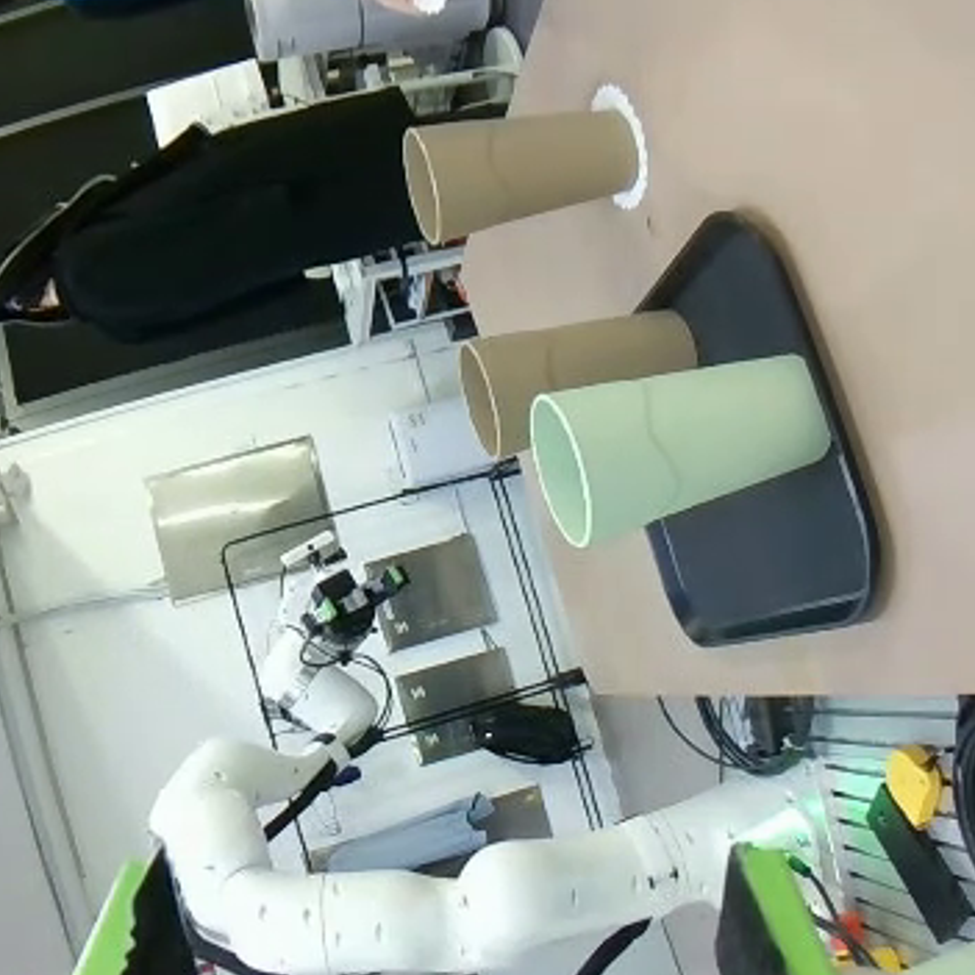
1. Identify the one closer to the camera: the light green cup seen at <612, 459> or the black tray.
light green cup
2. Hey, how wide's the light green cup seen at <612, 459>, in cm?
7.0
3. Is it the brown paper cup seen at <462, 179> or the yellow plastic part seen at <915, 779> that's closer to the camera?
brown paper cup
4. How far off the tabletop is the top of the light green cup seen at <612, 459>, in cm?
16.3
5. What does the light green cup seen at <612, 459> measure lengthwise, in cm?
16.8
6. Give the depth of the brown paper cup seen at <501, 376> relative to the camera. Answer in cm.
65.1
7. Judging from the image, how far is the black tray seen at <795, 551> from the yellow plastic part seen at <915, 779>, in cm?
29.2
